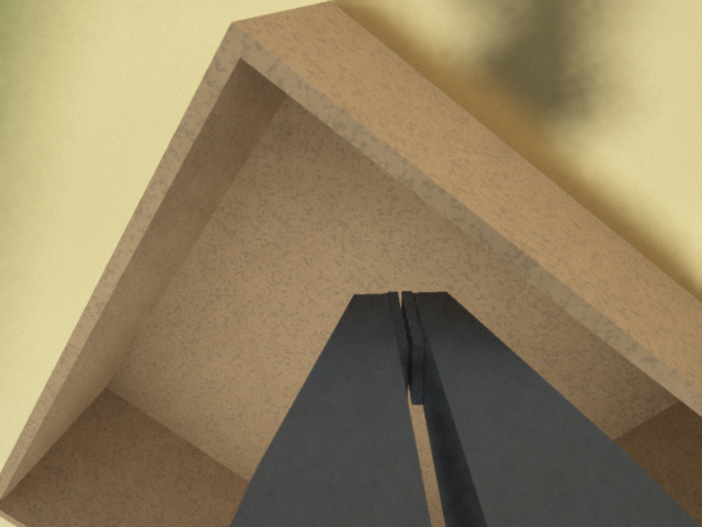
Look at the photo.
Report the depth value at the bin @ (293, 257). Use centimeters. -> 15.4 cm
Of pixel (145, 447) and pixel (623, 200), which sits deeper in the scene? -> pixel (145, 447)
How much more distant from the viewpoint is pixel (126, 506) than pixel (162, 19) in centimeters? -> 4.3 cm
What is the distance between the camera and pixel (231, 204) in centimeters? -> 15.0 cm
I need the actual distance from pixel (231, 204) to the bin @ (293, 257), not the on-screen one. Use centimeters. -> 2.3 cm
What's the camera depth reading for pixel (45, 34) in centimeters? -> 14.2 cm
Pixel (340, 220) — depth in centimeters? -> 14.5 cm
